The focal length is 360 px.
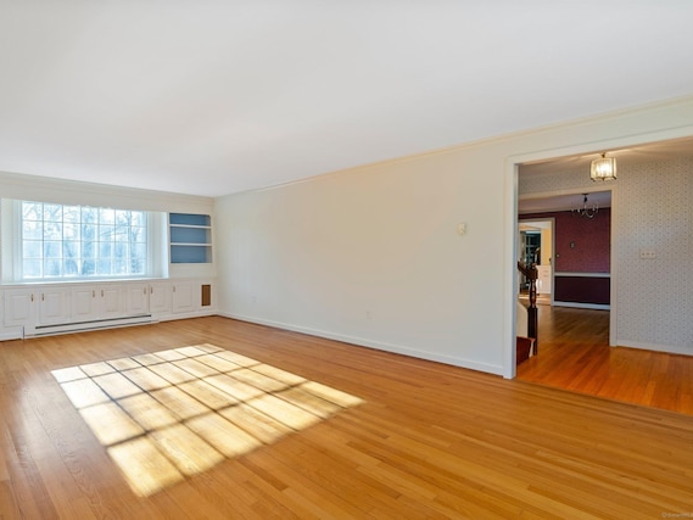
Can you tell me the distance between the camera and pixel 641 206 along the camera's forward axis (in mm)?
4991

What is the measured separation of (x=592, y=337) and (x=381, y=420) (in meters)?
4.42

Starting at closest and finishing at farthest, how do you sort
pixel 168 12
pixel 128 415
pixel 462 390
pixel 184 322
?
pixel 168 12 → pixel 128 415 → pixel 462 390 → pixel 184 322

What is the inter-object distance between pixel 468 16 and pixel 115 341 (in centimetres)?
575

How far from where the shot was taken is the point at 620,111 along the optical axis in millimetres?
3029

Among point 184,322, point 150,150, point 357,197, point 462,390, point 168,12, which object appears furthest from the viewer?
point 184,322

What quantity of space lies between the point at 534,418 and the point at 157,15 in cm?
352

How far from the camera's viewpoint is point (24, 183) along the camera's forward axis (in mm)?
5247

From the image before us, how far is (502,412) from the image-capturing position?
9.54ft

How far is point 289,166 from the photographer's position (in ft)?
15.9

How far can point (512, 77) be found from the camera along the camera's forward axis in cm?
245

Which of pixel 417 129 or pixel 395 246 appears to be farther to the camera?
pixel 395 246

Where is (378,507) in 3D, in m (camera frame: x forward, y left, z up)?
(1.80, -0.15, -1.22)

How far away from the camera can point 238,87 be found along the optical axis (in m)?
2.51

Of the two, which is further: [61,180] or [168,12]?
[61,180]

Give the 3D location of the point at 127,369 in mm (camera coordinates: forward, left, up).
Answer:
(3929, 2426, -1211)

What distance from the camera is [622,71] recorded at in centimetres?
239

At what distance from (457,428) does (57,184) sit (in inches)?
256

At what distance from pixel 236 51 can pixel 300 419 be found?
2.53 meters

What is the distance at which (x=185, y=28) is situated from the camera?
1.85 metres

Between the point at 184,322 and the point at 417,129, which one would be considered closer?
the point at 417,129

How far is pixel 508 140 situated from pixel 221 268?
5.89 meters

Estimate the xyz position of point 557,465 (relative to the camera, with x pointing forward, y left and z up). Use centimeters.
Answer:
(218, -124, -122)
